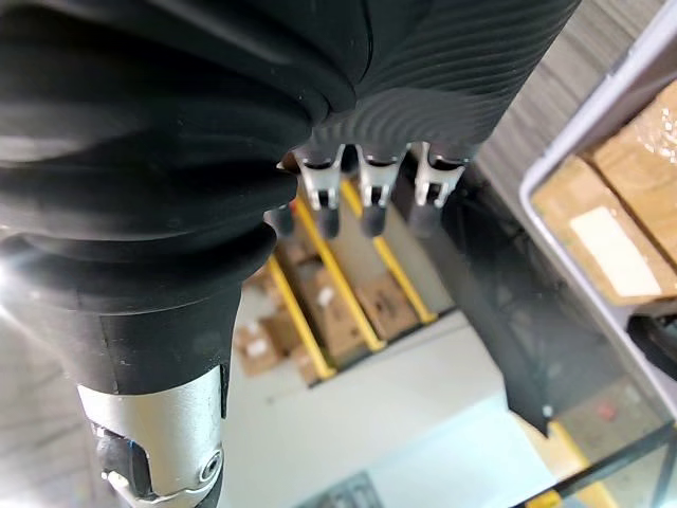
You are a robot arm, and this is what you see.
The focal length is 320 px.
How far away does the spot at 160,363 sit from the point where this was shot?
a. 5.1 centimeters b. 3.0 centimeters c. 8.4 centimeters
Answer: c. 8.4 centimeters
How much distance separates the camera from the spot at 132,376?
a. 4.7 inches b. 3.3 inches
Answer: b. 3.3 inches
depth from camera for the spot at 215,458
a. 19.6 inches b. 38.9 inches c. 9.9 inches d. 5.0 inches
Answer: d. 5.0 inches
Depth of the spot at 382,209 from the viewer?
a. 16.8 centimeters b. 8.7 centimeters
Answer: a. 16.8 centimeters
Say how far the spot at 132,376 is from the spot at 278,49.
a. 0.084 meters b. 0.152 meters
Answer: a. 0.084 meters
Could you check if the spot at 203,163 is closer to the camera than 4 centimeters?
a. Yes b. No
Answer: b. No
